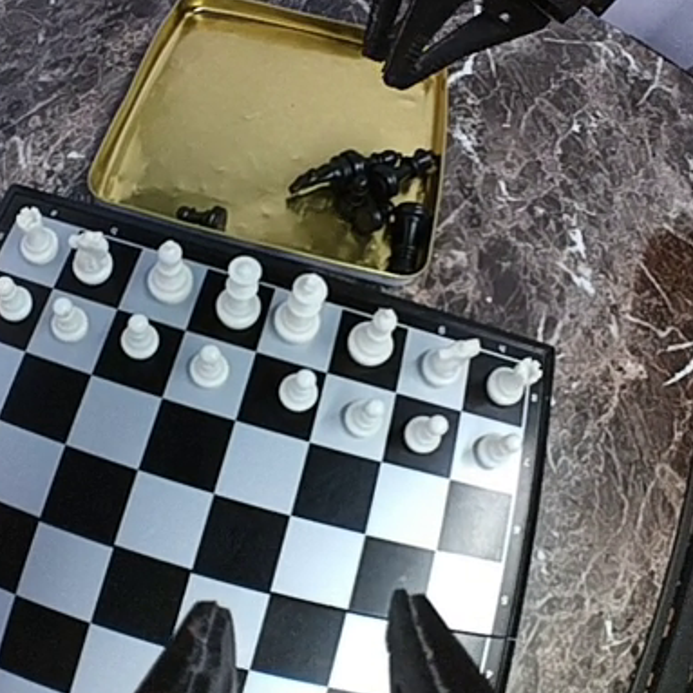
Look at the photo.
How far across, left or right, is the yellow tray at (250, 93) from the jaws?
=> With respect to the gripper tips, the lateral displacement of the yellow tray at (250, 93) is 31 millimetres left.
Tell me how far the end effector's fingertips are from the board at (69, 493).
=> Measured at the fingertips, my distance to the board at (69, 493) is 164 millimetres.
How far forward is the yellow tray at (250, 93), measured from the fingertips along where the gripper points?
=> In the gripper's forward direction, the gap from the tips to the yellow tray at (250, 93) measures 300 millimetres.
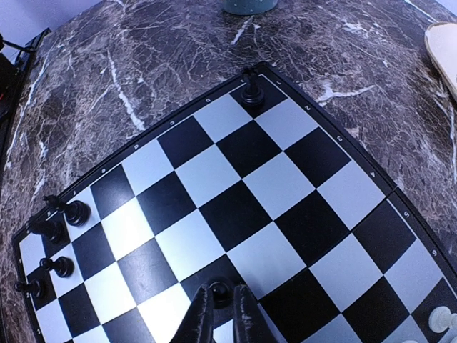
How far across, left or right, is the board at (264, 198) from the jaws?
=> With respect to the gripper tips, the lateral displacement of the board at (264, 198) is 24 millimetres right.
How far forward is the board at (264, 198), measured from the fingertips along where the gripper points?
=> In the gripper's forward direction, the gap from the tips to the board at (264, 198) measures 57 millimetres.
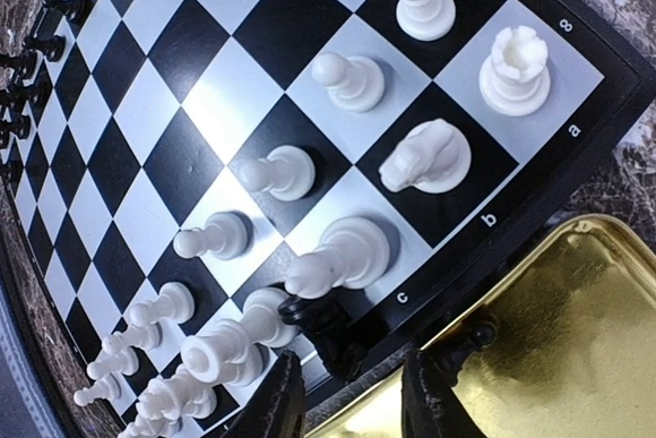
How far across, left or right, is the black pawn at (51, 46) from the jaws?
=> With respect to the gripper tips, the lateral displacement of the black pawn at (51, 46) is 167 millimetres left.
How far forward is the board at (182, 79), measured from the fingertips along where the gripper points?
=> In the gripper's forward direction, the gap from the tips to the board at (182, 79) measures 70 millimetres.
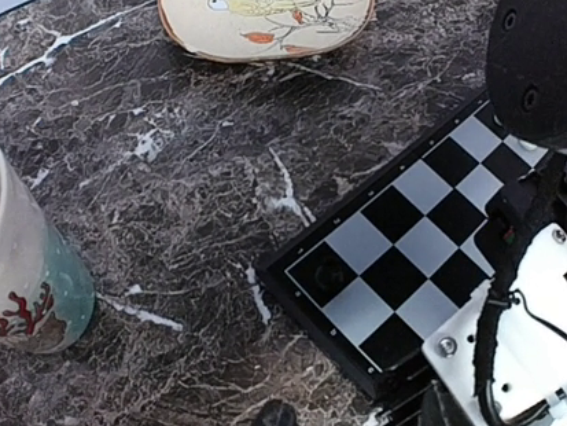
How far across, left or right, is the patterned cup at (6, 281) from the jaws?
=> With respect to the gripper tips, the lateral displacement of the patterned cup at (6, 281) is 151 millimetres left.
How far forward is the patterned cup at (6, 281), measured from the fingertips along where the gripper points?
=> In the gripper's forward direction, the gap from the tips to the patterned cup at (6, 281) measures 65 millimetres.
